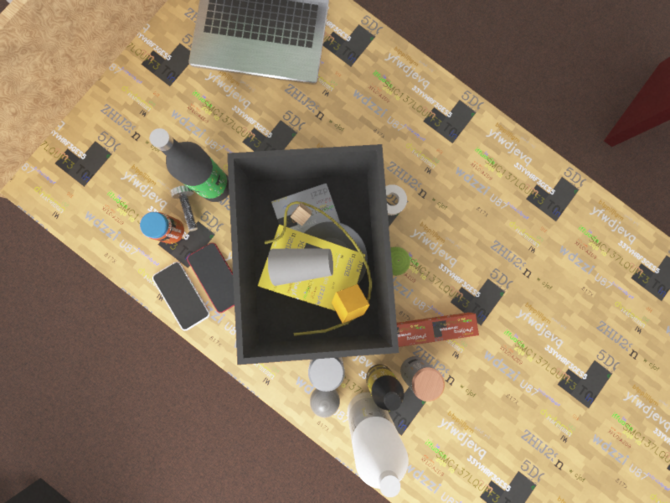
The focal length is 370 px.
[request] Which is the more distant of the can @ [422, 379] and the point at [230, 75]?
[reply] point at [230, 75]
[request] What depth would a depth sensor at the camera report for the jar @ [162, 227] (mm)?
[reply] 776
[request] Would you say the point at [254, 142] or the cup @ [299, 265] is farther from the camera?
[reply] point at [254, 142]
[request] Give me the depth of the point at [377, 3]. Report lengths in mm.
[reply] 1784
